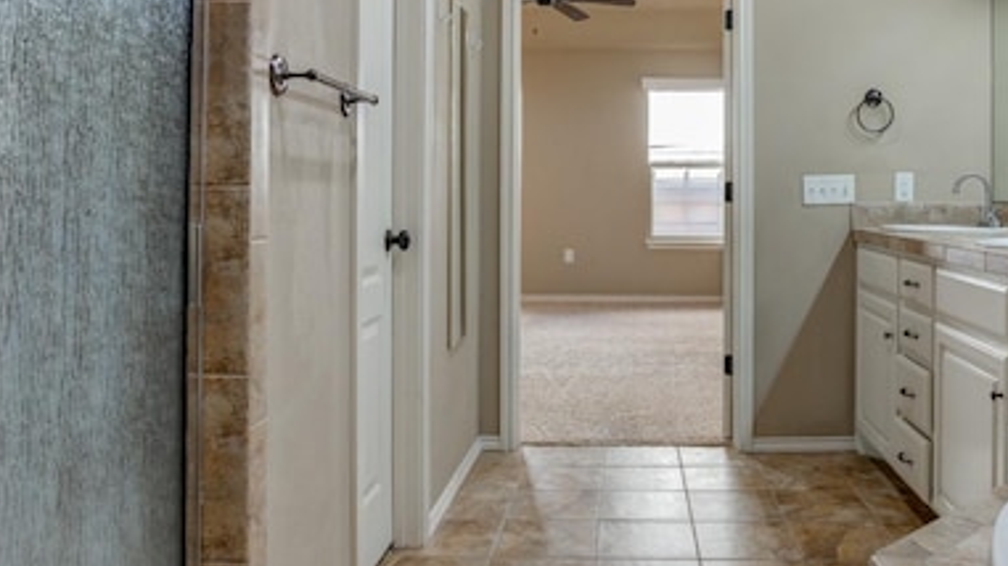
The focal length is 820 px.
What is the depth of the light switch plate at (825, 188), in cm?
342.6
